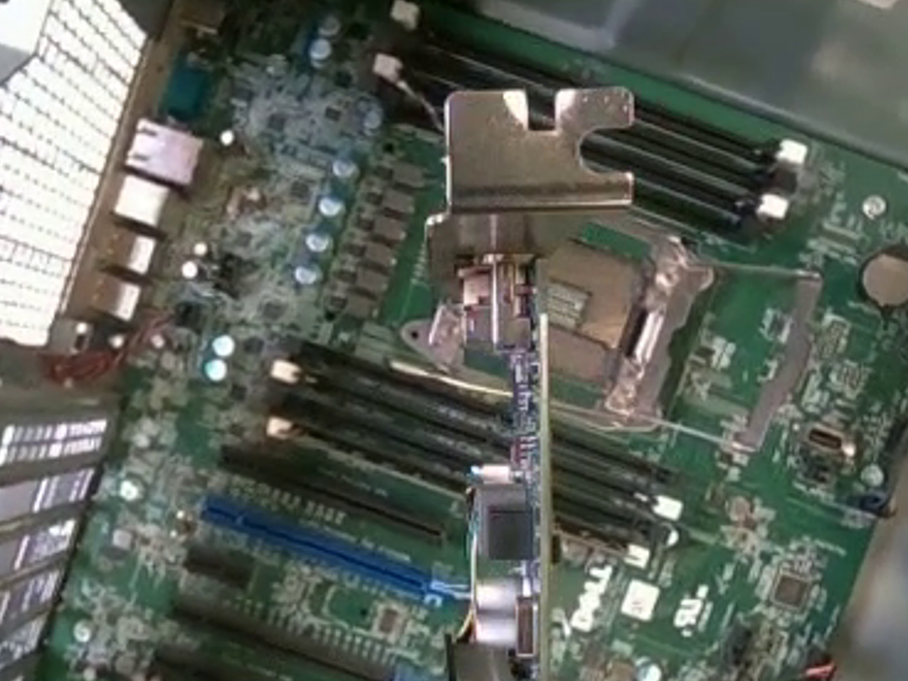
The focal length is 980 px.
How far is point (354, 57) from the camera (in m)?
0.360
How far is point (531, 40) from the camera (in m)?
0.357
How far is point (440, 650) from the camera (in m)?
0.372
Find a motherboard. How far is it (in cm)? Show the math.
Location: (267, 588)
Endpoints: (129, 348), (848, 601)
Size in pixels = √((848 - 129)² + (601 - 348)²) = 762 px
Actual size ≈ 28.8 cm
Distance = focal length · actual size / size in pixels = 980 · 28.8 / 762 = 37.0 cm
